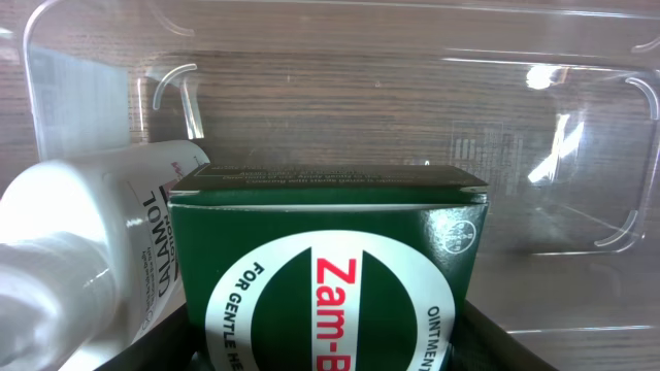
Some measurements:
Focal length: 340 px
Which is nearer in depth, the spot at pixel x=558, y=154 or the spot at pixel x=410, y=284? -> the spot at pixel x=410, y=284
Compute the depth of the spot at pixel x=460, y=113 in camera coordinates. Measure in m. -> approximately 0.186m
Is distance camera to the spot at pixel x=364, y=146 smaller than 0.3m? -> yes
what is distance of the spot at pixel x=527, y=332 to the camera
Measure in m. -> approximately 0.217m
